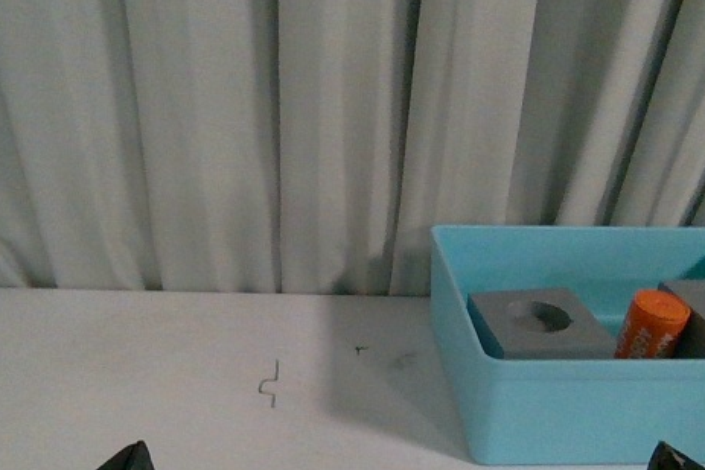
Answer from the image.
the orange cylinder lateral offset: Right 24.8 cm
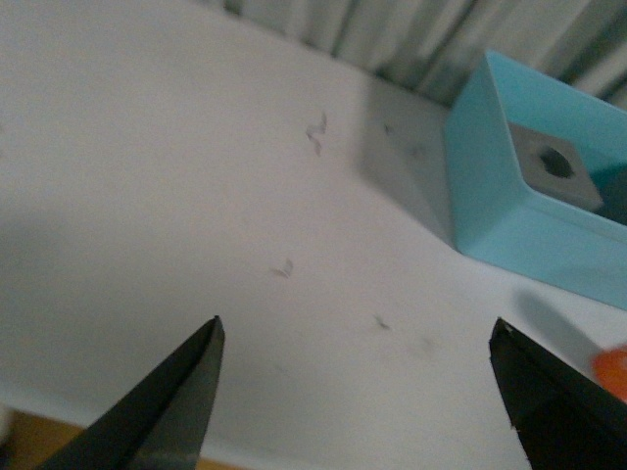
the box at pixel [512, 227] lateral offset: Right 17.3 cm
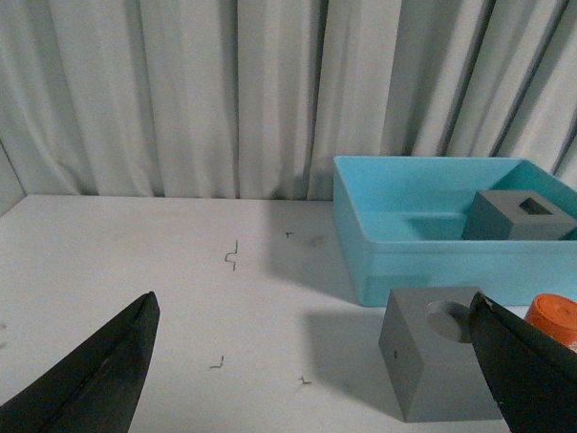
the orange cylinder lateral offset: Right 25.0 cm
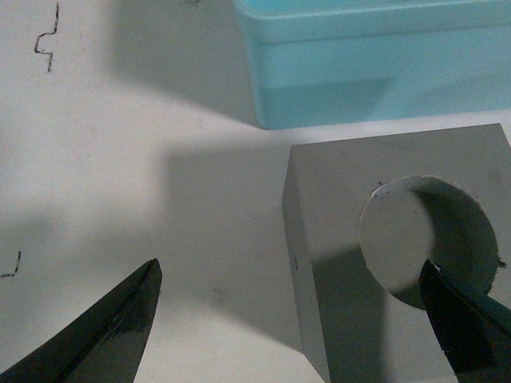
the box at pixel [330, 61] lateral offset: Right 2.8 cm
